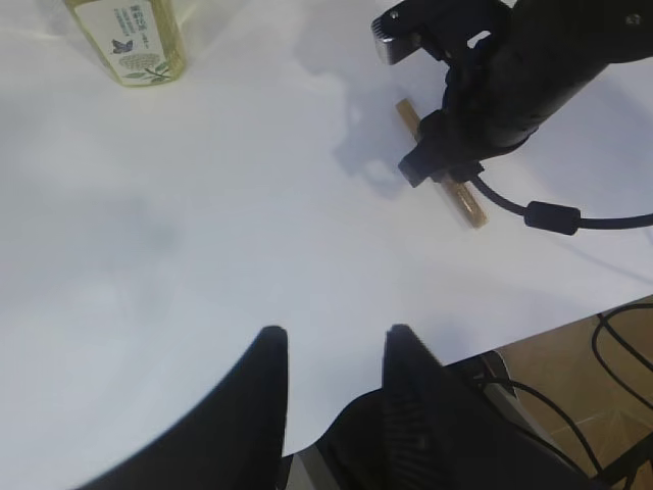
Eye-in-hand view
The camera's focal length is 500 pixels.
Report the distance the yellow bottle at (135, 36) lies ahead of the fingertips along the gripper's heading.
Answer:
258 mm
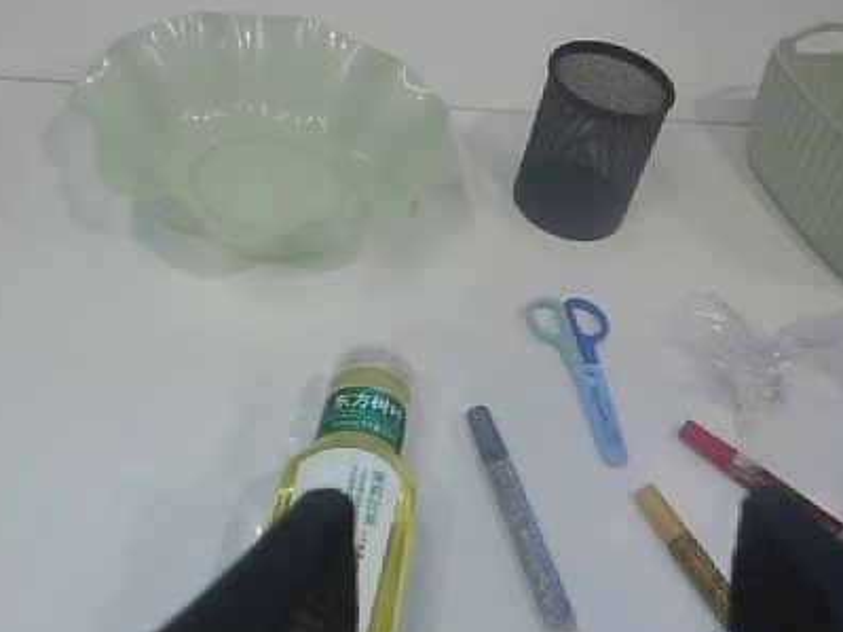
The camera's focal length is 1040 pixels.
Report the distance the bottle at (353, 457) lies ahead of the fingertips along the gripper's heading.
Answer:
289 mm
